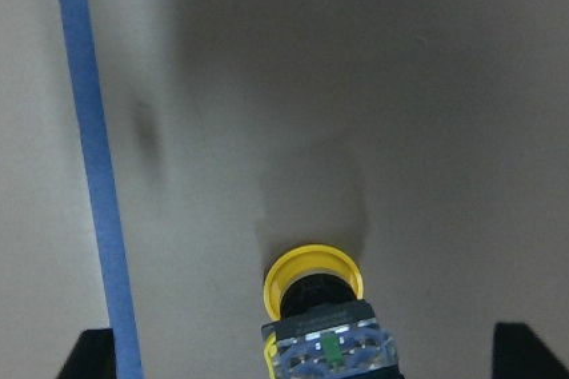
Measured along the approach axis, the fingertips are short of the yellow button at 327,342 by 2.1 cm.
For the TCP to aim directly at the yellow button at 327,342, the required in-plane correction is 1.0 cm right and 1.1 cm down.
